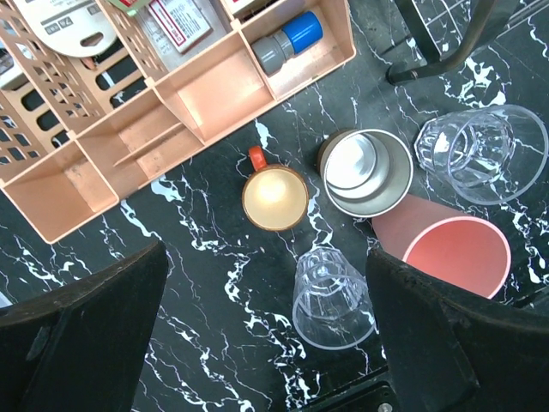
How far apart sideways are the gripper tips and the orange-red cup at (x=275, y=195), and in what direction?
right: 8 mm

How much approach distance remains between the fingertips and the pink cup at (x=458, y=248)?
approximately 95 mm

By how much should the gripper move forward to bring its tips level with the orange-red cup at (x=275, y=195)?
approximately 139 mm

